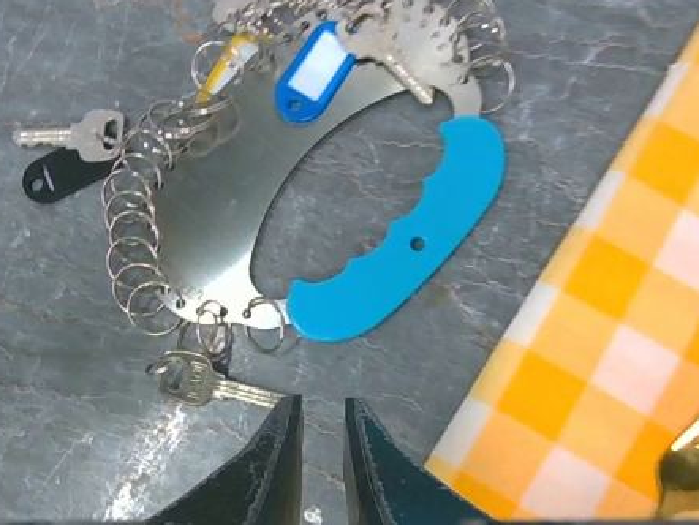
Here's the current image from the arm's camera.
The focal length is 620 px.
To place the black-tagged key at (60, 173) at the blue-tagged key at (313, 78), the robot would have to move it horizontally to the right in the image.
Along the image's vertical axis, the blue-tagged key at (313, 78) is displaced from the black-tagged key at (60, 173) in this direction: up.
